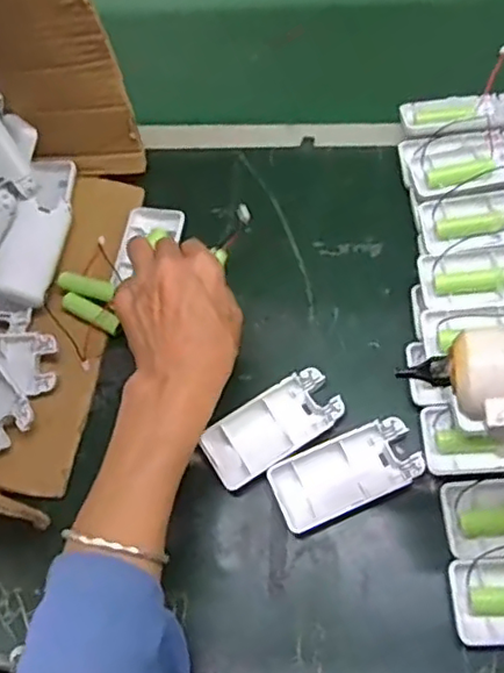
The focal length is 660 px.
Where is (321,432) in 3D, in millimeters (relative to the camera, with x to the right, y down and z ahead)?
(46, 64, 444)

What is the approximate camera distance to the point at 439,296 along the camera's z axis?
45.7 cm

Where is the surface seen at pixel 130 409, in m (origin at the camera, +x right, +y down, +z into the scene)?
(-0.071, 0.043, 0.390)

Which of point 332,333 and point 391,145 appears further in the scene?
point 391,145

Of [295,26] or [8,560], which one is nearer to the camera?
[8,560]

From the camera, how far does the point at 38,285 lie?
48.9cm

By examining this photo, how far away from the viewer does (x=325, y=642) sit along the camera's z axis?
15.58 inches

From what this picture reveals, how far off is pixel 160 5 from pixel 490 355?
595 mm

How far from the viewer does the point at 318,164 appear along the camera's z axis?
55.5 cm

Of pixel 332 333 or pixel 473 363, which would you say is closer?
pixel 473 363

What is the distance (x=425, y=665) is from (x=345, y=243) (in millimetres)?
294

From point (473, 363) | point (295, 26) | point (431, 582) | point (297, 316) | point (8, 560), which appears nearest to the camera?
point (473, 363)

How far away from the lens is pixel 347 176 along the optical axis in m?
0.55

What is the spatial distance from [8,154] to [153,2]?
12.75 inches

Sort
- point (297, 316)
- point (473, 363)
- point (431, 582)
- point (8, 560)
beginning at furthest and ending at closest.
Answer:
point (297, 316) > point (8, 560) > point (431, 582) > point (473, 363)

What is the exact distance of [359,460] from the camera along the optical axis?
1.434ft

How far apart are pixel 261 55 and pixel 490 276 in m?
0.38

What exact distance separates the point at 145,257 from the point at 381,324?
175mm

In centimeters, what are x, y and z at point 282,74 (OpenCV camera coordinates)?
(3.3, -27.6, 69.5)

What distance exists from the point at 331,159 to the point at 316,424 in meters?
0.24

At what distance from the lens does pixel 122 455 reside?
37.3cm

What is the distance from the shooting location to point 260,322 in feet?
1.64

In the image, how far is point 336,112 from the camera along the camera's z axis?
0.70m
